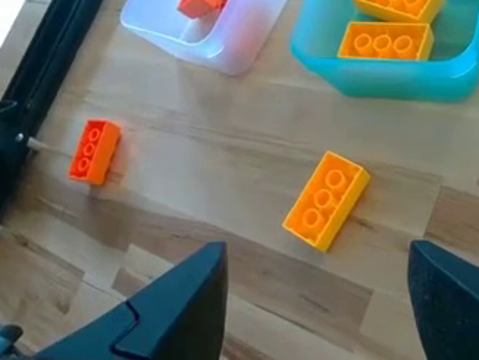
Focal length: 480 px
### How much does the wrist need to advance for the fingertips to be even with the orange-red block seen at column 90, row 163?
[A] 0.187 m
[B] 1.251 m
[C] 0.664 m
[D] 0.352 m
D

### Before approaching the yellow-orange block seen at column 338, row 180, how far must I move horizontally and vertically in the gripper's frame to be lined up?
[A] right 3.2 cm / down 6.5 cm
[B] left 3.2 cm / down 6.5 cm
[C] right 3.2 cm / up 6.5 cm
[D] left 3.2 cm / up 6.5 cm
A

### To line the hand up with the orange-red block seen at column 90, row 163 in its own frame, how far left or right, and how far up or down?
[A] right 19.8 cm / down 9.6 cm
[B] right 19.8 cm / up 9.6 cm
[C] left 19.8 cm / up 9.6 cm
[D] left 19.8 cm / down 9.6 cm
D

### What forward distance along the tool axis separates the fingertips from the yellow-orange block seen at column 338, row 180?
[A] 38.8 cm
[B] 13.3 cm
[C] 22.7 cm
C

